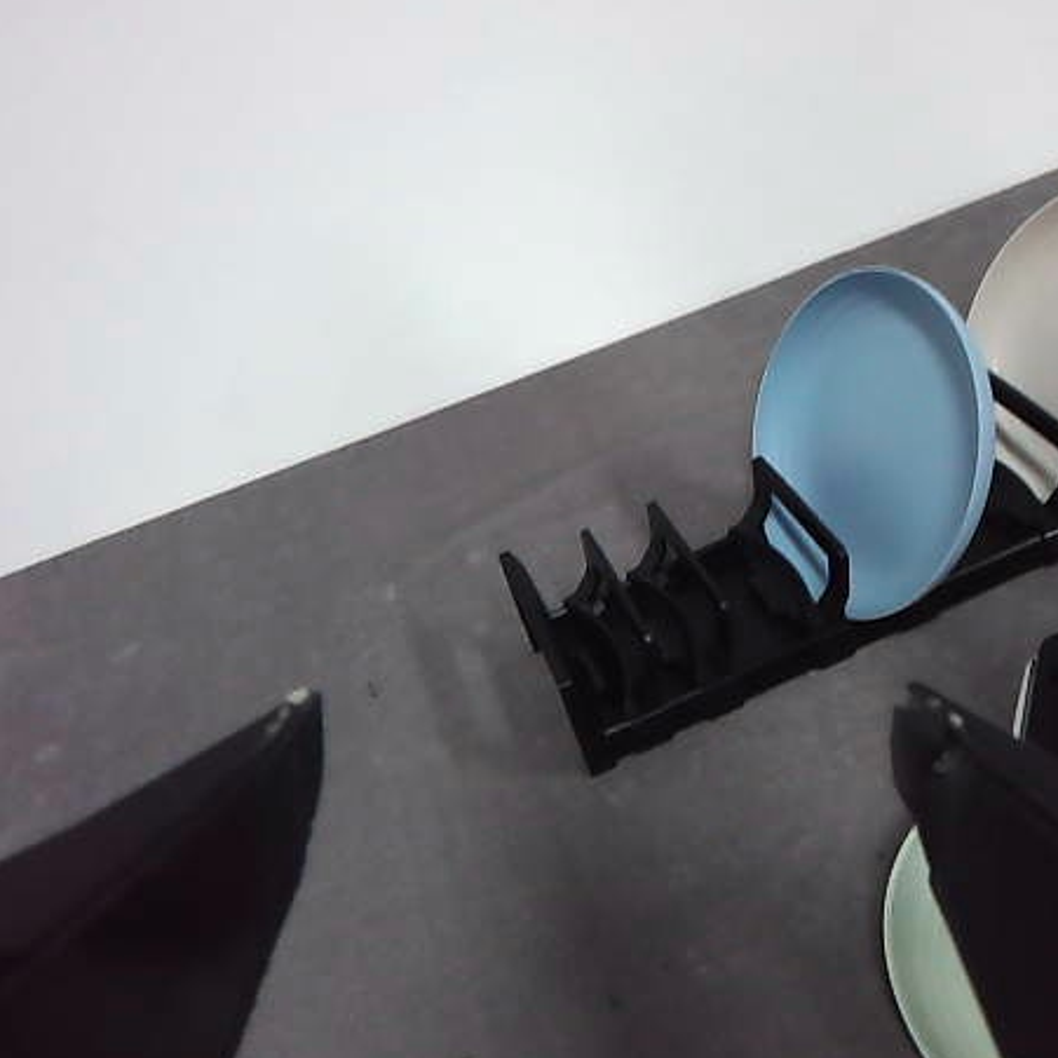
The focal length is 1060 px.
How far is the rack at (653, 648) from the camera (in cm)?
62.4
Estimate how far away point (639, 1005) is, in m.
0.50
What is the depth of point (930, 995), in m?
0.47
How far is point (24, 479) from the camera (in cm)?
81.7
